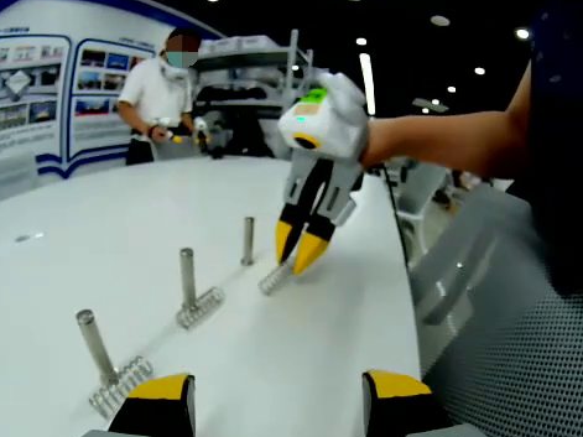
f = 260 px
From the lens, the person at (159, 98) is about 1.194 m away.
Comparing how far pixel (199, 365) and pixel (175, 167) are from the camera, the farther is pixel (175, 167).
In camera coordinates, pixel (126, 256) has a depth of 0.291 m.
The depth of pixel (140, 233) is 0.365 m.
